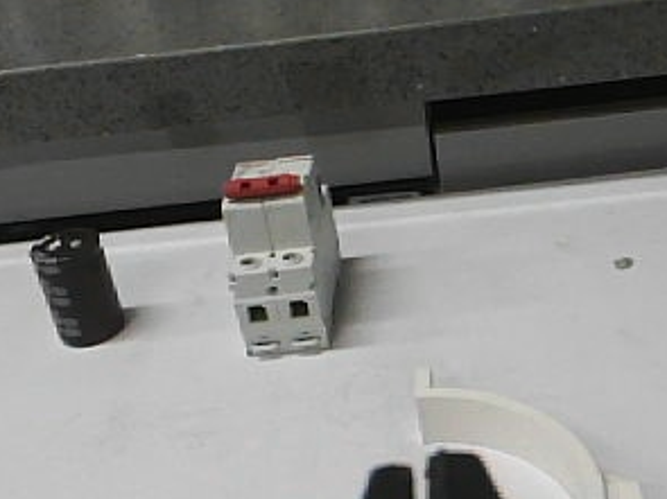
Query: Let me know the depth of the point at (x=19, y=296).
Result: 0.561 metres.
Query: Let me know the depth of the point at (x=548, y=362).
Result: 0.437 metres.
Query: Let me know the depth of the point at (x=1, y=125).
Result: 0.571 metres.
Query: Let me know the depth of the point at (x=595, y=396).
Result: 0.413 metres.
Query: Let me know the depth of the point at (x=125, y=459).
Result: 0.431 metres.
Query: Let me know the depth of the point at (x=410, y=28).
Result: 0.529 metres.
